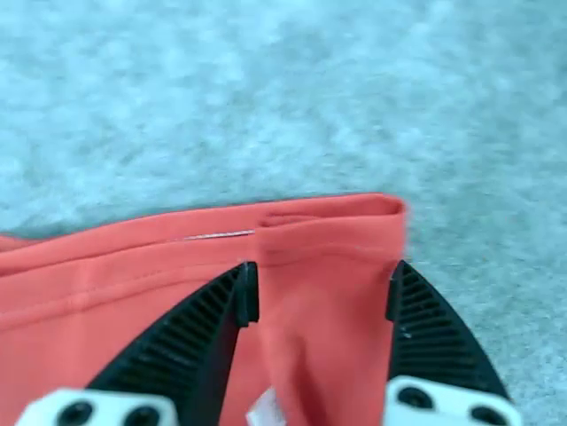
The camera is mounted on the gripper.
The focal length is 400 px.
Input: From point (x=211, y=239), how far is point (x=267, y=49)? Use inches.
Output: 2.6 inches
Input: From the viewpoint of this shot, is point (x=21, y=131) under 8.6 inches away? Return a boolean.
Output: true
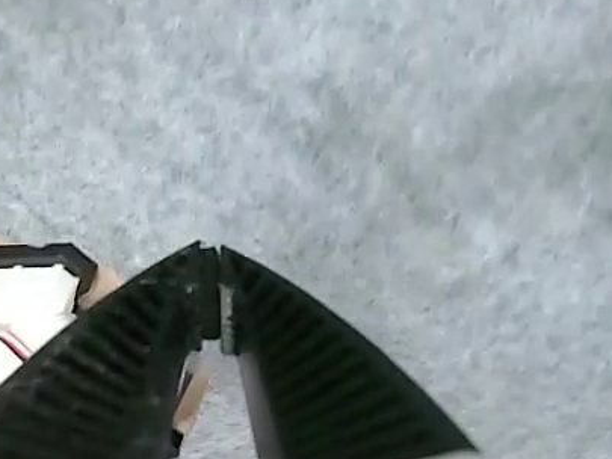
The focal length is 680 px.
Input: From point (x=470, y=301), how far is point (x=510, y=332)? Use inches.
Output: 0.8 inches
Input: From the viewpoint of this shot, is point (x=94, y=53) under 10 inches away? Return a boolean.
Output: true
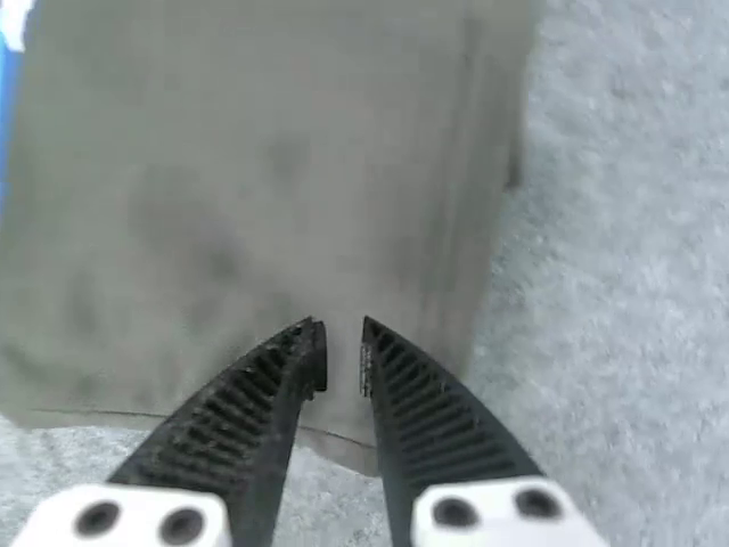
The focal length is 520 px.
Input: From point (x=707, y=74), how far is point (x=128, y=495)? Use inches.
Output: 11.9 inches
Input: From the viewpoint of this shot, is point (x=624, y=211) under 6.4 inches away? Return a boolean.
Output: false
